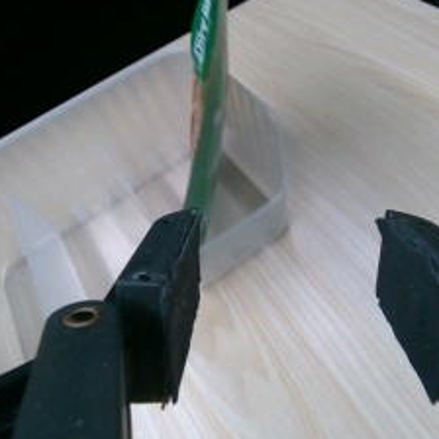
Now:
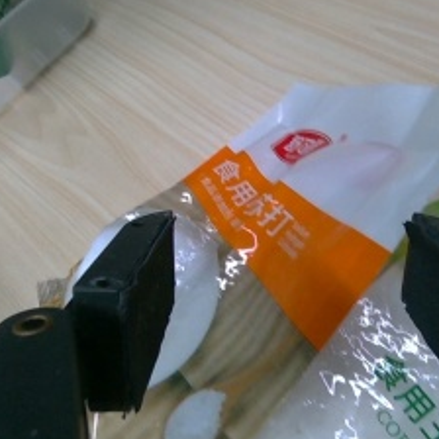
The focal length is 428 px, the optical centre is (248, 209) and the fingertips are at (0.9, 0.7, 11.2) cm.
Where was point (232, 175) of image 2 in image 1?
out of view
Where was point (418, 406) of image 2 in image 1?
out of view
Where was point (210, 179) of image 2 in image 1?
out of view
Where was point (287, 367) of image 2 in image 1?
out of view
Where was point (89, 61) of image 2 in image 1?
[276, 274]
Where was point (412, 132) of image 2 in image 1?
out of view
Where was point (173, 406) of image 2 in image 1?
out of view
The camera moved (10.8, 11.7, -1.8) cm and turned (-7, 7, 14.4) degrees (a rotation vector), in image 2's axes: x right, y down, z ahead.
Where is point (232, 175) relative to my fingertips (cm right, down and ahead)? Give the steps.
Same point in image 1: out of view, so can't triangulate
Depth by eye ≈ 21.8 cm
Right of the camera = (x - centre x) × depth / focal length = (232 - 248) × 21.8 / 428 = -0.8 cm
Down from the camera = (y - centre y) × depth / focal length = (175 - 209) × 21.8 / 428 = -1.7 cm
From the fingertips = (right, down, depth) - fingertips = (-0.8, -1.7, 21.8) - (0.9, 0.7, 11.2) = (-1.7, -2.4, 10.6) cm
Between the fingers? no
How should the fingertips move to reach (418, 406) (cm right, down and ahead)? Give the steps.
Same point in image 1: out of view, so can't triangulate
Depth by eye ≈ 14.6 cm
Right of the camera = (x - centre x) × depth / focal length = (418 - 248) × 14.6 / 428 = 5.8 cm
Down from the camera = (y - centre y) × depth / focal length = (406 - 209) × 14.6 / 428 = 6.7 cm
From the fingertips = (right, down, depth) - fingertips = (5.8, 6.7, 14.6) - (0.9, 0.7, 11.2) = (4.9, 6.0, 3.4) cm
Between the fingers? no
